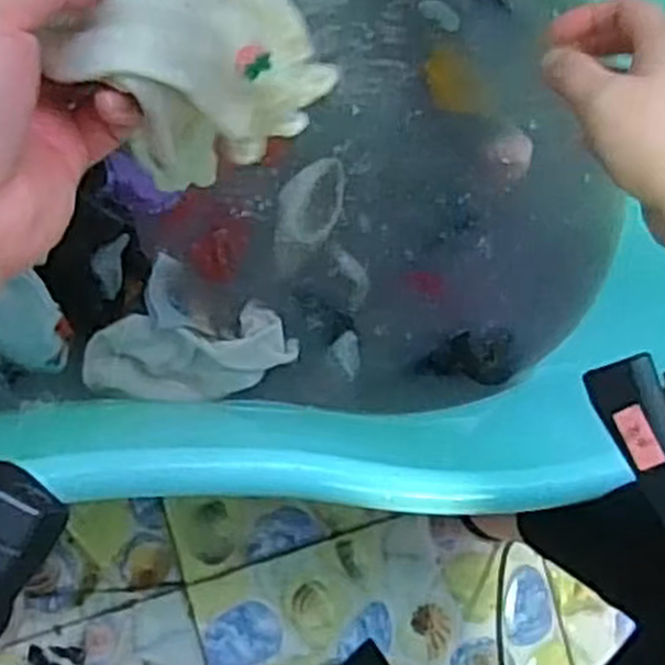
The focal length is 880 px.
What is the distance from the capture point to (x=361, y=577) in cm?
75.2

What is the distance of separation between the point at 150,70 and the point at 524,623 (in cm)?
64.2

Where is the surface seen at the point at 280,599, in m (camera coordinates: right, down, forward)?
(-0.042, 0.217, 0.740)

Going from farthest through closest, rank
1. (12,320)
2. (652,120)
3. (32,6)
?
(12,320) → (652,120) → (32,6)

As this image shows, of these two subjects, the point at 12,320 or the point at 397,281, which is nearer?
the point at 12,320

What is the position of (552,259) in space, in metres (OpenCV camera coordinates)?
(0.168, -0.056, 0.668)

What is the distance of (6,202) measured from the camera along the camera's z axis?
0.24m

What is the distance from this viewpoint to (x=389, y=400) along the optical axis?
0.66 meters

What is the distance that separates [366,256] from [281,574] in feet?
0.91

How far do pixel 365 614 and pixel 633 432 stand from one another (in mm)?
453

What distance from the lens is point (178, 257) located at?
2.061ft

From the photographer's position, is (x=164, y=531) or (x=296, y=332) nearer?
(x=296, y=332)

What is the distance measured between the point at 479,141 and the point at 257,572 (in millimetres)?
391

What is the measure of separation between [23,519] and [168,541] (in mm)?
515

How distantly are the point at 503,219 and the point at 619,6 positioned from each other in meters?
0.29

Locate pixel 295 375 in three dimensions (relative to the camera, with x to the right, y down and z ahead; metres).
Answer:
(-0.027, 0.031, 0.649)

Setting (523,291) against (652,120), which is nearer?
(652,120)

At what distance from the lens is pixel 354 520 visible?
747 millimetres

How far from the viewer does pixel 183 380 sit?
0.63 meters

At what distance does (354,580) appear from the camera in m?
0.75

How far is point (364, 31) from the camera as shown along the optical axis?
0.64m

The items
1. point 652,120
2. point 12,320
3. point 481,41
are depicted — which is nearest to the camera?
point 652,120

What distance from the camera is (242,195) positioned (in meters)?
0.63
